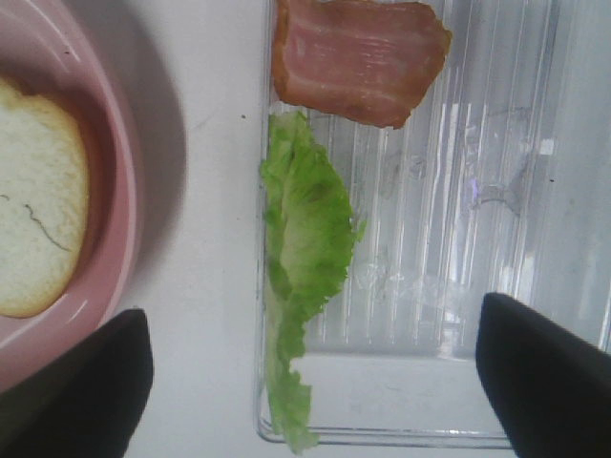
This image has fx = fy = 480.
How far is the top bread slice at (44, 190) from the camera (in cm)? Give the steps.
Real size: about 8.5 cm
Endpoints: (44, 96), (44, 308)
Apparent size = 308 - 96 = 212 px
Depth = focal length * real size / apparent size = 480 * 8.5 / 212 = 19.2 cm
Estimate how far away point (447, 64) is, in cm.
20.0
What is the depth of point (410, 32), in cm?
19.2
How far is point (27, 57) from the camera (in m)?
0.19
